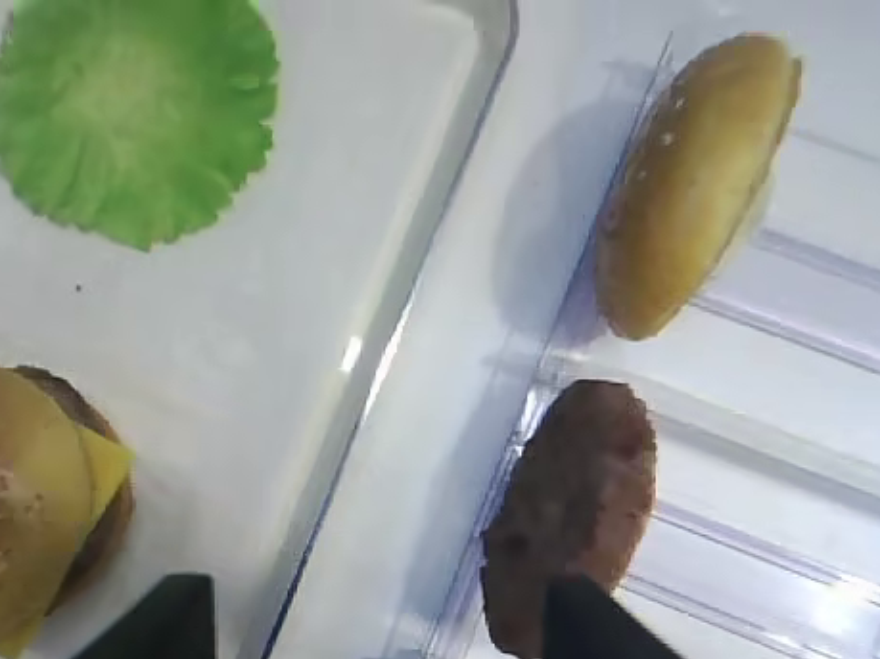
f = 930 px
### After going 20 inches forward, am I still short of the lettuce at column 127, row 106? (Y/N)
N

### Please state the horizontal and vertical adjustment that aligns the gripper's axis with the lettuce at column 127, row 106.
Move the gripper 9.8 centimeters left and 5.1 centimeters up.

